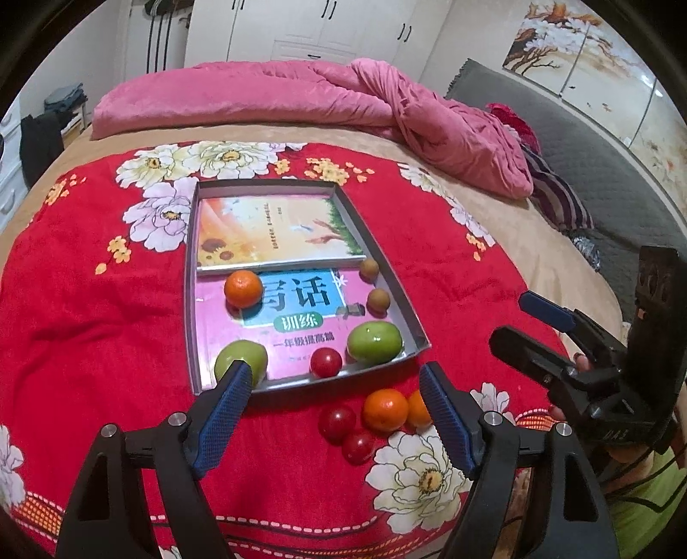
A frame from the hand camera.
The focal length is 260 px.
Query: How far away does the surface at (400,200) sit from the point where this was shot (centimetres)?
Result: Around 45.7 cm
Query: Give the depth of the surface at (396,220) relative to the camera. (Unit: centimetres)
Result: Around 42.0 cm
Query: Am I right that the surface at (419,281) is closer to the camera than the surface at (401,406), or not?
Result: No
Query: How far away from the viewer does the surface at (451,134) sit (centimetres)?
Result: Around 56.5 cm
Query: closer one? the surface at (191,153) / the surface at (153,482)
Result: The surface at (153,482)
